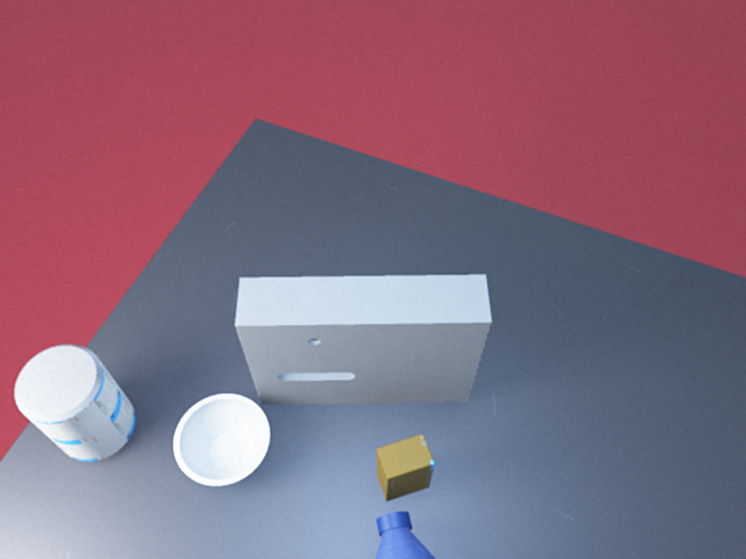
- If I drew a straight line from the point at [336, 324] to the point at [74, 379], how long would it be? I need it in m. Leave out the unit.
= 0.24
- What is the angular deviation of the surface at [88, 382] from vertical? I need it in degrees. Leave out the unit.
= 89
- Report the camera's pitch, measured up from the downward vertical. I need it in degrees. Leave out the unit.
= 33
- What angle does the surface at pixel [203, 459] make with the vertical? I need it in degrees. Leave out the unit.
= 48
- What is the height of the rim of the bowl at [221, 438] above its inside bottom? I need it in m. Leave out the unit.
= 0.03
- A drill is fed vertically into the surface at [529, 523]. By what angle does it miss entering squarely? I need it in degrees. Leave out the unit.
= 0
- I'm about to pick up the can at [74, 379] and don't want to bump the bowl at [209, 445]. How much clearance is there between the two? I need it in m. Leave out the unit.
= 0.05
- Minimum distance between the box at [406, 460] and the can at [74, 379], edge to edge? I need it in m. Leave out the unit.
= 0.24
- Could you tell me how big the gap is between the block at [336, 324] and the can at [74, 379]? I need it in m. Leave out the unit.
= 0.13
